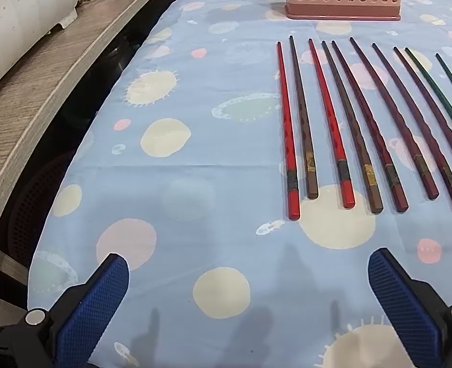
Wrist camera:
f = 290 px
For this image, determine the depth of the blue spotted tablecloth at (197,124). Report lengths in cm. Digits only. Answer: 26.8
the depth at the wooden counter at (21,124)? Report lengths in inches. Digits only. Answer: 8.4
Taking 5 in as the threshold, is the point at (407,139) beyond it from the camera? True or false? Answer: true
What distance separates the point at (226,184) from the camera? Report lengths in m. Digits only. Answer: 0.224
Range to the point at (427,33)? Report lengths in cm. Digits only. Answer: 31.6
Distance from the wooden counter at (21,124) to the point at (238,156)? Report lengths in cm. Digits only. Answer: 20.0
